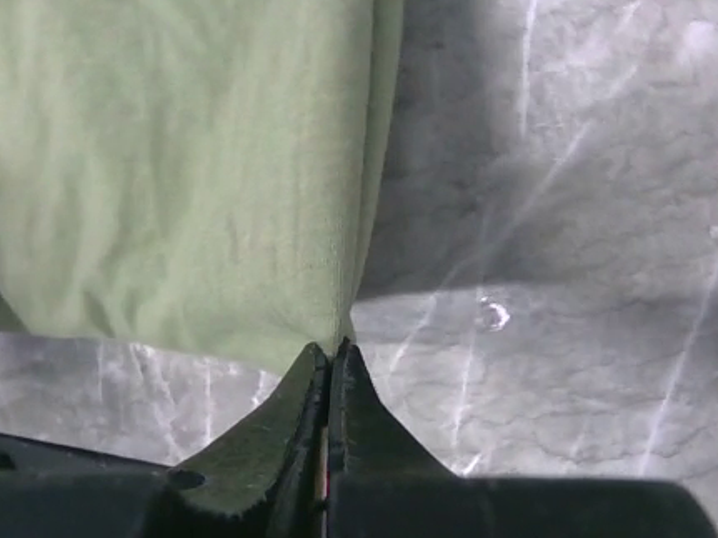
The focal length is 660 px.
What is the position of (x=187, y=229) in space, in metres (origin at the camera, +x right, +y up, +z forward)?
(-0.057, 0.013, 0.217)

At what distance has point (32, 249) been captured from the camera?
25.5cm

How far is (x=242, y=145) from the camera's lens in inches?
7.57

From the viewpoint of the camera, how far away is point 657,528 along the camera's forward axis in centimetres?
3.2

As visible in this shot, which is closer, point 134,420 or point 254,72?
point 254,72

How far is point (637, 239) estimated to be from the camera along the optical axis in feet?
0.490

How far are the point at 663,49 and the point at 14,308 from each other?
259 millimetres

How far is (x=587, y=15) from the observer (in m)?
0.139

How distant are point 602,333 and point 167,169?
143 mm

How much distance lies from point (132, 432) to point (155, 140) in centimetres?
15.6

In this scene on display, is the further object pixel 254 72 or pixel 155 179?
pixel 155 179

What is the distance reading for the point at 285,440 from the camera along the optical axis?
0.295 feet

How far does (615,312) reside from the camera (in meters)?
0.158

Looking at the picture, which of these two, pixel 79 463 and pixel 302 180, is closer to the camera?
pixel 302 180

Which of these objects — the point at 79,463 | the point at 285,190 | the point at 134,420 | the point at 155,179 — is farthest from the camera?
the point at 79,463

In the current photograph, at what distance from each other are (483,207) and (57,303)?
181 millimetres

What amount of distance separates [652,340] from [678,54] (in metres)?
0.065

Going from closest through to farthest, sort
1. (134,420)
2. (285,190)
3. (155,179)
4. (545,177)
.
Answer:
(545,177) → (285,190) → (155,179) → (134,420)

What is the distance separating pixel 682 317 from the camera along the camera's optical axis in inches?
5.90

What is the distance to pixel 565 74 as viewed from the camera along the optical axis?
14.5 centimetres

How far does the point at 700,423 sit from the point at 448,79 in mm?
103

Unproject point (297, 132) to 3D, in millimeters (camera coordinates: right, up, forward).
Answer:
(-16, 36, 173)

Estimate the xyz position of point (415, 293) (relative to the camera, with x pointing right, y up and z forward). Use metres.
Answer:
(0.016, -0.007, 0.188)
